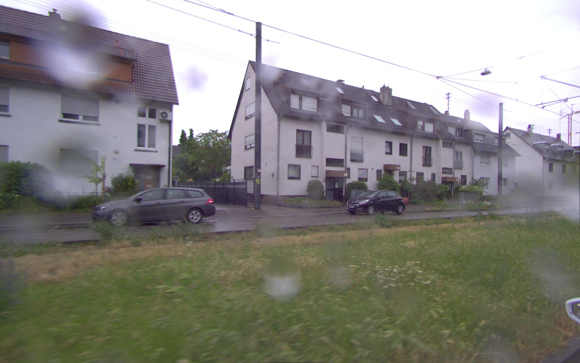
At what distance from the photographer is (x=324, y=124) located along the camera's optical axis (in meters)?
24.8

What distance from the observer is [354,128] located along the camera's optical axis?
27200 mm

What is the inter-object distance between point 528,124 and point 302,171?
5017 cm

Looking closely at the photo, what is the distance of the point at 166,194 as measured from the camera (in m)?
12.0

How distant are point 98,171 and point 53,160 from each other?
2140 millimetres

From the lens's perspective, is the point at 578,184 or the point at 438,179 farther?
the point at 578,184

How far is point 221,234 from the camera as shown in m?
8.26

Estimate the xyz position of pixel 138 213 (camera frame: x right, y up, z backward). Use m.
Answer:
(-5.81, -1.09, -11.26)

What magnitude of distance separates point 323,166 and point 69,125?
17.2 meters

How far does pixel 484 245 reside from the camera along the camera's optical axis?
5887 millimetres

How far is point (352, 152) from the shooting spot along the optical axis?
90.2 ft

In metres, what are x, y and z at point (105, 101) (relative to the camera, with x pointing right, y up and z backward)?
(-10.90, 4.59, -17.34)

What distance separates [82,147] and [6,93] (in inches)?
160

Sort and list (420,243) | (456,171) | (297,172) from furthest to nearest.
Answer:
(456,171) → (297,172) → (420,243)

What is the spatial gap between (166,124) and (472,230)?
1769 cm

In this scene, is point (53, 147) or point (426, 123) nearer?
point (53, 147)

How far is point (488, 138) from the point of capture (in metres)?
39.7

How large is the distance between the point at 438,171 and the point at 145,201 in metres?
30.5

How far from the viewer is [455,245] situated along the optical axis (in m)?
6.18

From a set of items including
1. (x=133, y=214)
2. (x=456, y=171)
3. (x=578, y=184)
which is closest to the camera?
(x=133, y=214)

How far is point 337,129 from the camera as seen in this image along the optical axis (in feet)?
84.1

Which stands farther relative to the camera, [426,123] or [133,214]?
[426,123]

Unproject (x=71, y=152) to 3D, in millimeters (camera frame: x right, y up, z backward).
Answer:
(-12367, 1683, -16630)
